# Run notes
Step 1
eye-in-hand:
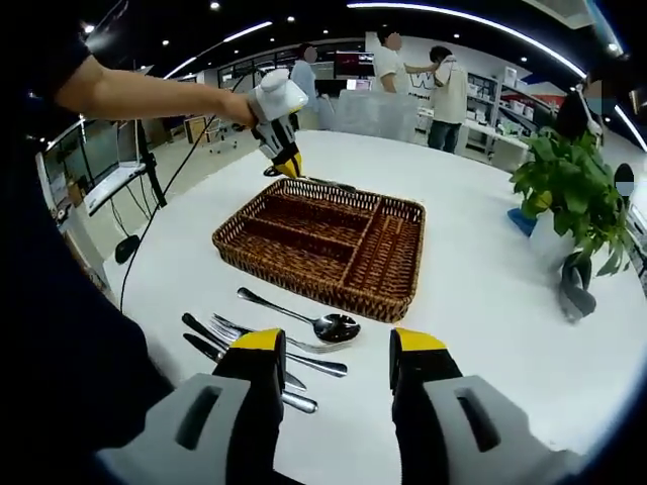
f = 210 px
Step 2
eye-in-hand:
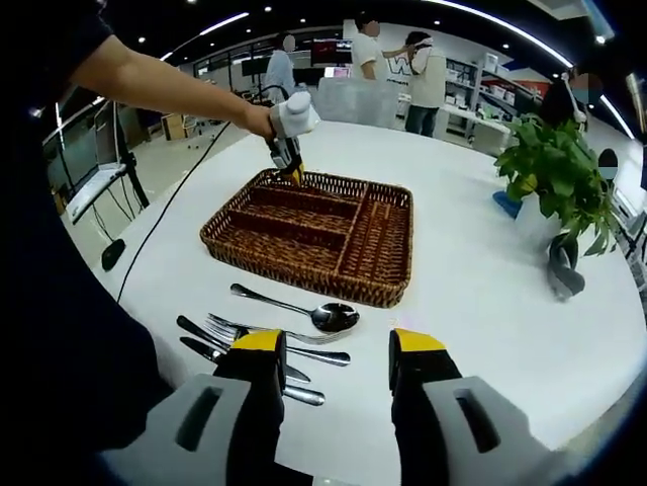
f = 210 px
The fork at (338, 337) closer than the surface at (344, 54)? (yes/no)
Yes.

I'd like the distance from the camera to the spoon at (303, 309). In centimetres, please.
~29 cm.

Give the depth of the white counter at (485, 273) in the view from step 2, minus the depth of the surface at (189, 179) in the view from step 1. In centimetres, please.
-209 cm.

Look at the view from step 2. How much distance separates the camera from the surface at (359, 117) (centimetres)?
~101 cm.

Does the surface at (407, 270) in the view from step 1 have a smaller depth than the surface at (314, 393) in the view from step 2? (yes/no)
No.

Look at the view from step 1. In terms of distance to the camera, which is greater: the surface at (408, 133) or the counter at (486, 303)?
The surface at (408, 133).

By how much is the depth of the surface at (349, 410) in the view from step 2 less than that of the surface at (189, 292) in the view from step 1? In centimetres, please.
12 cm.

